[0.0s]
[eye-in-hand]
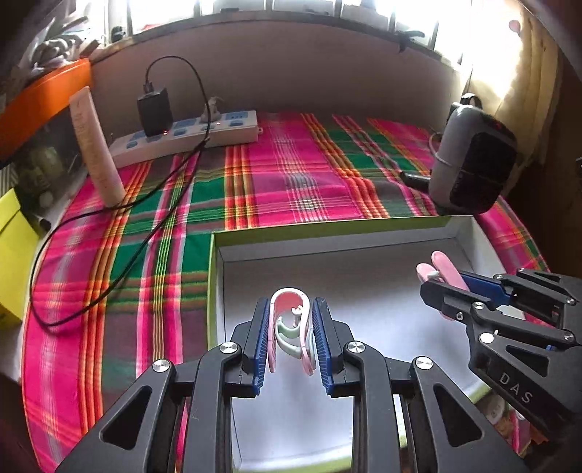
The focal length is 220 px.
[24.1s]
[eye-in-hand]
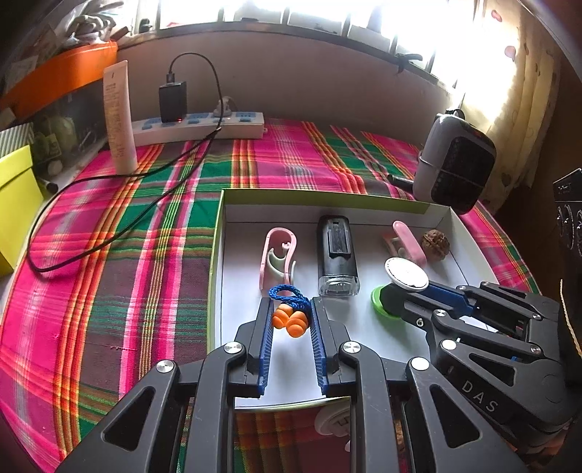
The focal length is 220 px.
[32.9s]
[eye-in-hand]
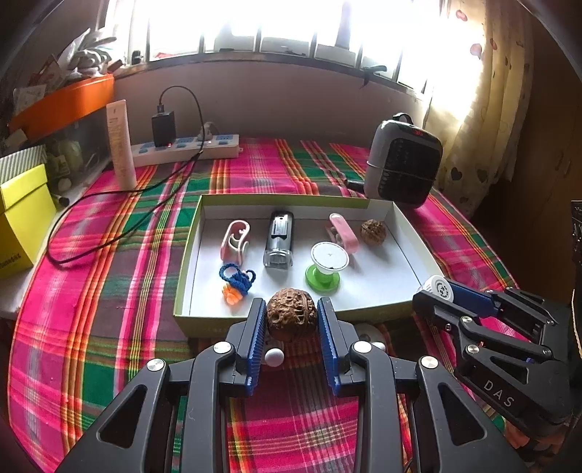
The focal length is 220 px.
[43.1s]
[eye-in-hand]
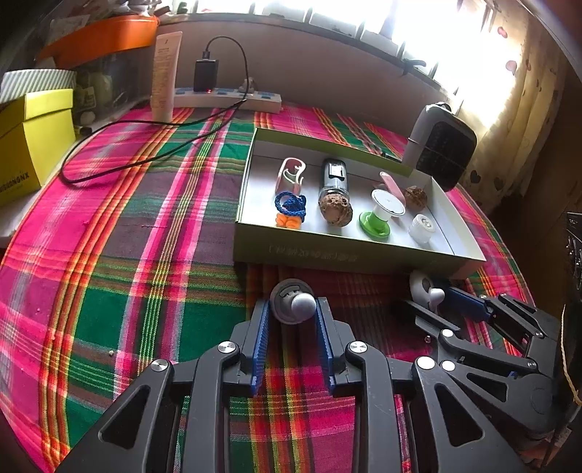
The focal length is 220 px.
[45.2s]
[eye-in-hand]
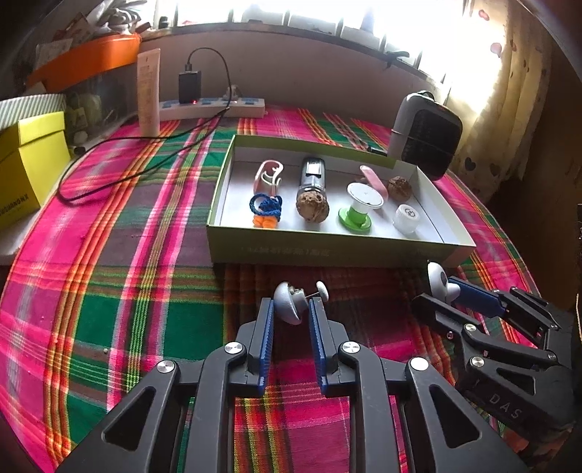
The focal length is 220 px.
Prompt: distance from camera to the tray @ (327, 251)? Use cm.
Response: 14.8

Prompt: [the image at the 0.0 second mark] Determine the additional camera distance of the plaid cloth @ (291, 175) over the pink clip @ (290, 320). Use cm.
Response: 12.2

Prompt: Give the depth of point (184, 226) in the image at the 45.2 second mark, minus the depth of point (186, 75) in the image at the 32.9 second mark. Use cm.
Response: -20.3

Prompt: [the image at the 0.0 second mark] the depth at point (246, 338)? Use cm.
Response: 8.3

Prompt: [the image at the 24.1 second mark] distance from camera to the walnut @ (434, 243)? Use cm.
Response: 17.8

